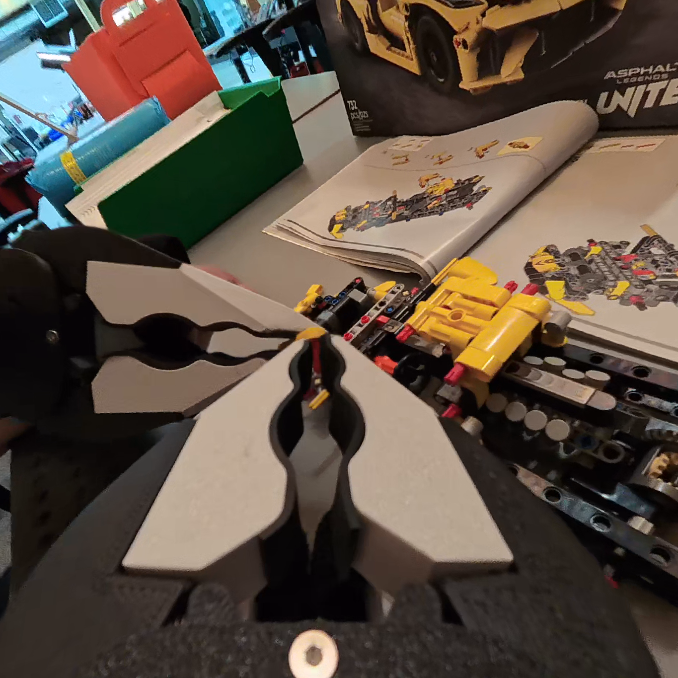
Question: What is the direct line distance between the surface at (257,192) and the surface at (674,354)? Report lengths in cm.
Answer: 51.1 cm

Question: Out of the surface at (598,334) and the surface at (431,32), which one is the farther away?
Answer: the surface at (431,32)

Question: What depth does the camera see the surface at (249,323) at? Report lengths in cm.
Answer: 15.6 cm

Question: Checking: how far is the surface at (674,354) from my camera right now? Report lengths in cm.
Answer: 19.1 cm

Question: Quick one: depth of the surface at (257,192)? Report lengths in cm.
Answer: 57.4 cm

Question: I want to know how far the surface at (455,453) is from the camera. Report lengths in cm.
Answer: 8.4 cm

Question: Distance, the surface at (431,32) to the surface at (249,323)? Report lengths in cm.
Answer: 40.0 cm

